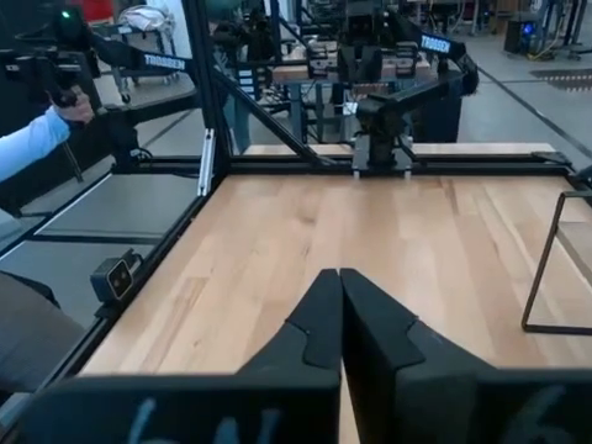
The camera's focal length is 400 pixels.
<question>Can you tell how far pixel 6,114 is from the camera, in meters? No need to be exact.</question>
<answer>Looks like 2.52 m.</answer>
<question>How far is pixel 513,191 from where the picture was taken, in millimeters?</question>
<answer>About 752 mm.</answer>
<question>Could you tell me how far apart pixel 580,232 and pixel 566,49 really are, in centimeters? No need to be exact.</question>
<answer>My estimate is 609 cm.</answer>
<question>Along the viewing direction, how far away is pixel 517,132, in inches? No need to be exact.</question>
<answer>It's 126 in away.</answer>
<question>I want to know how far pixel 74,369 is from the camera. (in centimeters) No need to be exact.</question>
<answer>The camera is 47 cm from pixel 74,369.</answer>
